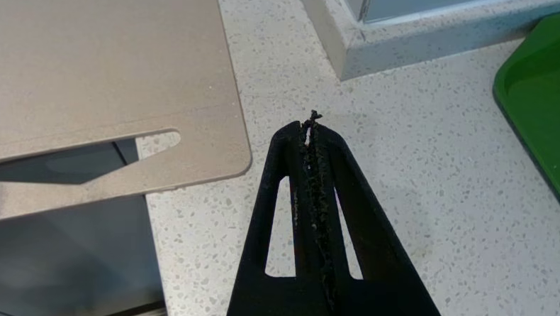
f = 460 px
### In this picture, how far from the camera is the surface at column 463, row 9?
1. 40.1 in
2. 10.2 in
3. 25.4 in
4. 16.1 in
4

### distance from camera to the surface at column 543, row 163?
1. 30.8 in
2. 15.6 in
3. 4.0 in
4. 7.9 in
2

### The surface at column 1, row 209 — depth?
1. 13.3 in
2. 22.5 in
1

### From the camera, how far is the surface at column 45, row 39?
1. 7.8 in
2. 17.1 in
2

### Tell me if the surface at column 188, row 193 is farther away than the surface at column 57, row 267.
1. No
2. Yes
1

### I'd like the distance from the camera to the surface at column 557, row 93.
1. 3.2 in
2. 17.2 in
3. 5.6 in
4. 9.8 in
2

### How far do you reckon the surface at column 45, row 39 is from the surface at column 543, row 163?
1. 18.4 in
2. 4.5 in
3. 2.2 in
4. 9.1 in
1

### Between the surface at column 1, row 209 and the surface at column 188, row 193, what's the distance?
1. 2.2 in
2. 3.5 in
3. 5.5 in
3

